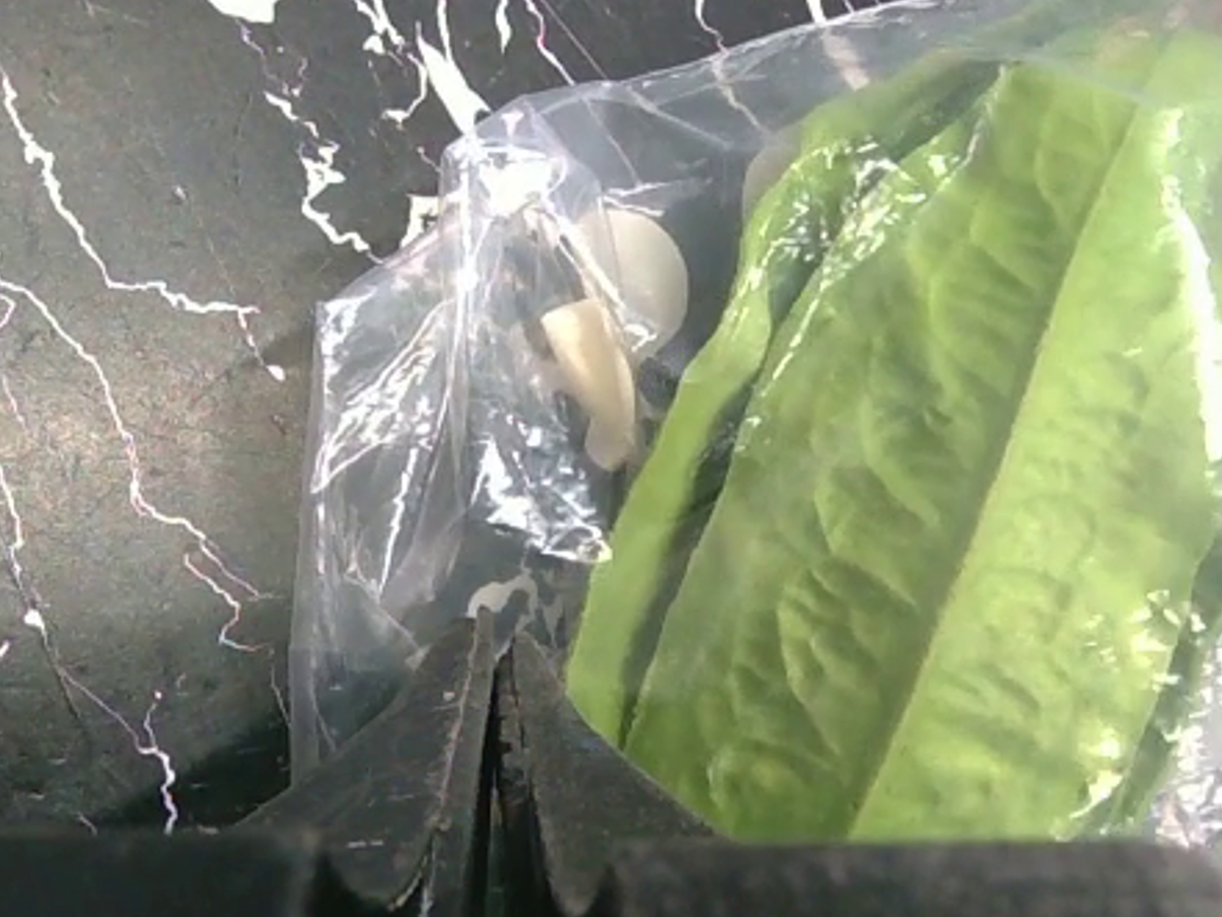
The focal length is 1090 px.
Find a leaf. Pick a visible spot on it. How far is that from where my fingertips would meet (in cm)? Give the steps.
Where the fingertips would meet: pixel (490, 658), depth ≈ 14.9 cm
Leaf: pixel (932, 608), depth ≈ 13.8 cm
Ahead = object depth - fingertip depth = 13.8 - 14.9 = -1.1 cm
Right of the fingertips ≈ 5.6 cm
Down from the fingertips ≈ -0.8 cm
Straight-line distance = √(ahead² + right² + down²) = √((-1.1)² + 5.6² + (-0.8)²) = 5.8 cm
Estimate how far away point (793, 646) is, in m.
0.14
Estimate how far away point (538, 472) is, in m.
0.16
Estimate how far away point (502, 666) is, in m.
0.13
